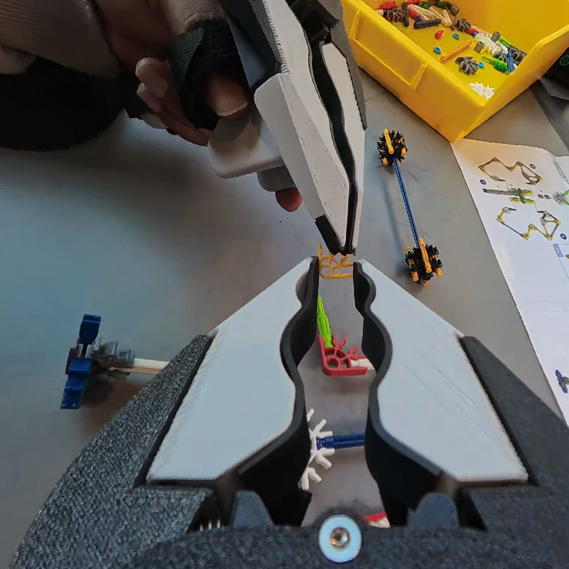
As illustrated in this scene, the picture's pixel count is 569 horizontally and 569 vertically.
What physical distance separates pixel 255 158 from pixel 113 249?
0.10 metres

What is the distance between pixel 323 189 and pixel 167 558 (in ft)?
0.39

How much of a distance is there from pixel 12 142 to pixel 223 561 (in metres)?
0.26

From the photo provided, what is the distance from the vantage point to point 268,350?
0.09 meters

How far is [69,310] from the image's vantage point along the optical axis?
197mm

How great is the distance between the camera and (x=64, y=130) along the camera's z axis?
245 mm

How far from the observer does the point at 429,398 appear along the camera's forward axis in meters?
0.07

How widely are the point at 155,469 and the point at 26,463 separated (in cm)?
12.9

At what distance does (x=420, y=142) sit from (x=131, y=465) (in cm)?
34.6

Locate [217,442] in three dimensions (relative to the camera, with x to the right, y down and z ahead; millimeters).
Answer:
(-12, 30, 70)

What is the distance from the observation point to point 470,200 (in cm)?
30.5

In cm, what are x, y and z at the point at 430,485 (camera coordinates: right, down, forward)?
(2.6, 3.6, 6.0)

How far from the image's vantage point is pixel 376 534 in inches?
1.94

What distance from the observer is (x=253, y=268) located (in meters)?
0.23

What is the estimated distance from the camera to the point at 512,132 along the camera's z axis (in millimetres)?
377

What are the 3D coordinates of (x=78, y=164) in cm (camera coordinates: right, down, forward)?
(-11.8, -7.0, 24.4)

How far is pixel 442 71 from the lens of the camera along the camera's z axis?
30.1 centimetres
